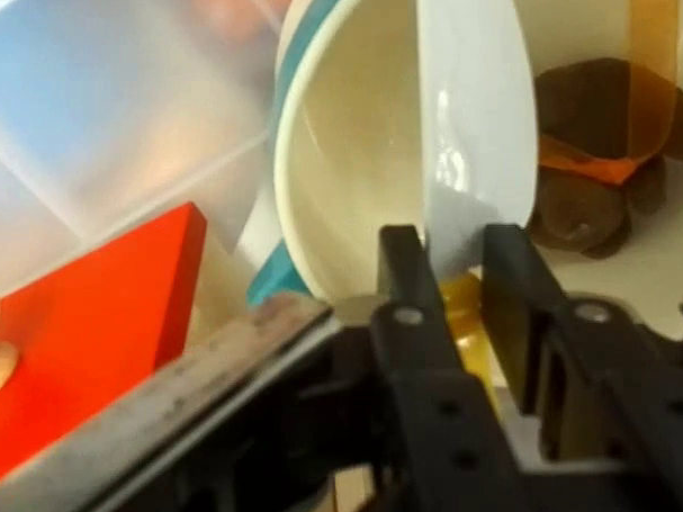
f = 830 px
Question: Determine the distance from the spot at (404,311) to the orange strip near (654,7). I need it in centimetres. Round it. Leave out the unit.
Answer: 11

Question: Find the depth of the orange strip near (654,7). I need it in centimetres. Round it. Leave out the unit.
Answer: 20

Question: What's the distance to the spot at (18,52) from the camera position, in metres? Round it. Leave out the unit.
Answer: 0.22

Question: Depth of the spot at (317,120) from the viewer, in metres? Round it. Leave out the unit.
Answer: 0.22

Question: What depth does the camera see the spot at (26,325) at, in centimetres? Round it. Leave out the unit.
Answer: 23

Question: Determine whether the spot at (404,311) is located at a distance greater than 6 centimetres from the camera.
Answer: Yes

